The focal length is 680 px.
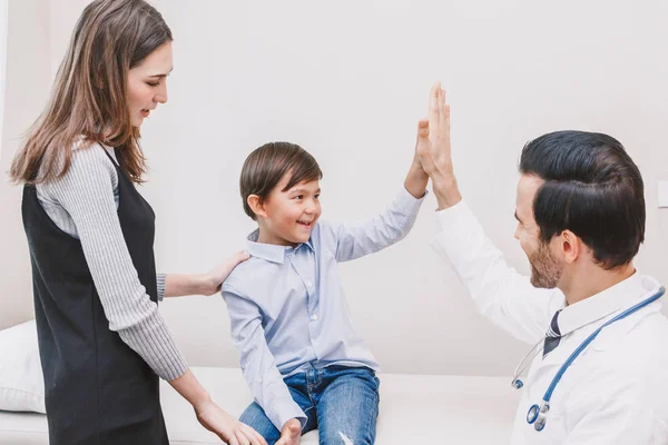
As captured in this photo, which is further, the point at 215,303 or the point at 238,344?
the point at 215,303

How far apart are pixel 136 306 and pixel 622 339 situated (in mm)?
868

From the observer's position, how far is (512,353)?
2.39m

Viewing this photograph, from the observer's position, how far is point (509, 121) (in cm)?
228

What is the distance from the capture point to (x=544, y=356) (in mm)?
1271

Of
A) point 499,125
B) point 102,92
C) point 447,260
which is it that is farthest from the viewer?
point 499,125

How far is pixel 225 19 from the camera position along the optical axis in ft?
8.09

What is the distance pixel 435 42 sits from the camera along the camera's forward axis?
230 cm

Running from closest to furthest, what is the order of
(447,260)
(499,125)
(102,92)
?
(102,92), (447,260), (499,125)

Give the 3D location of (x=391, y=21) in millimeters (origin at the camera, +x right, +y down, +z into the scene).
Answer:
(198, -693, 2332)

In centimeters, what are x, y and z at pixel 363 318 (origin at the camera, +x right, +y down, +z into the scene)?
(11, 35, 246)

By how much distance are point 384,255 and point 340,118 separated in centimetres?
51

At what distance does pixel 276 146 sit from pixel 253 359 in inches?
22.8

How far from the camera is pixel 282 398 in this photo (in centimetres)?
164

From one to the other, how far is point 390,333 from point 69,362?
1376 mm

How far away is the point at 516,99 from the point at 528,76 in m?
0.09

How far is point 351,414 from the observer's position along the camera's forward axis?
163 cm

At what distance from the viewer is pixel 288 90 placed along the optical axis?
2428mm

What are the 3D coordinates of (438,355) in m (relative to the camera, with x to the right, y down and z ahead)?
(0.38, 0.48, 2.44)

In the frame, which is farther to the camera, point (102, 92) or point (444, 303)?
point (444, 303)

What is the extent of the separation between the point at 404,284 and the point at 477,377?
0.44 m

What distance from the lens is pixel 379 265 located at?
7.97 feet

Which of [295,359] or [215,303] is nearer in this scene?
[295,359]
